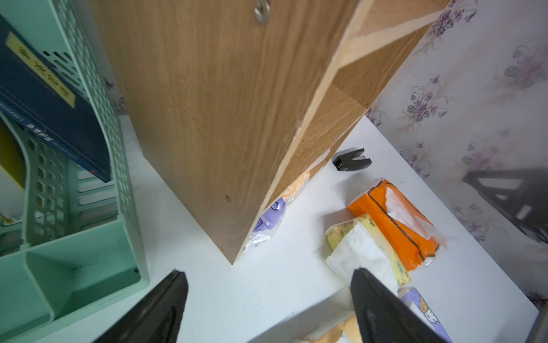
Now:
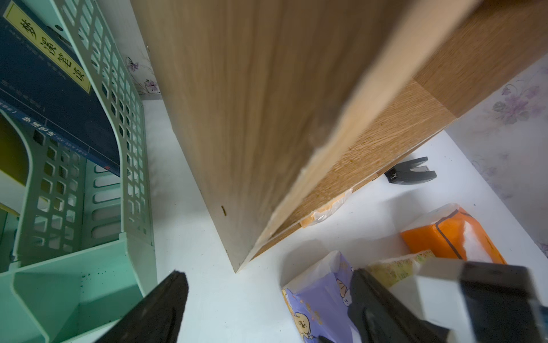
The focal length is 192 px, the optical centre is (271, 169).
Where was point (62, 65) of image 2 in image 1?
[51, 83]
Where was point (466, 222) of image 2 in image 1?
[388, 188]
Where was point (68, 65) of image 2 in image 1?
[56, 84]
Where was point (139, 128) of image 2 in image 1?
[119, 138]
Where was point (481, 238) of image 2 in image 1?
[400, 198]
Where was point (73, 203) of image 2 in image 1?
[61, 205]
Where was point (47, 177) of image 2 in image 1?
[40, 179]
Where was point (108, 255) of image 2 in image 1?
[104, 239]
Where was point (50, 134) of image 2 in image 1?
[48, 139]
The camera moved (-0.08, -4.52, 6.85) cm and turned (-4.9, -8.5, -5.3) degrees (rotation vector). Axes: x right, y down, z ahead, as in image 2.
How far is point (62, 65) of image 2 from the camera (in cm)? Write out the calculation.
In image 1: (51, 83)
Lens distortion: small, but non-square pixels can throw off triangulation
Depth by eye ≈ 23.4 cm
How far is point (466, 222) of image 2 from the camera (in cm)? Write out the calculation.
In image 1: (388, 188)
Lens distortion: small
Without the rotation = (388, 188) rotated by (4.9, 8.5, 5.3) degrees = (428, 186)
Disparity in x = 428 - 466 = -38 px
Pixels from centre = 428 - 271 = 157 px
Depth = (focal length × move right - pixels from centre × move ahead) / disparity = (192 × (-0.08) - 157 × 6.85) / (-38) = (-15.36 - 1075.45) / (-38) = -1090.81 / (-38) = 28.7 cm
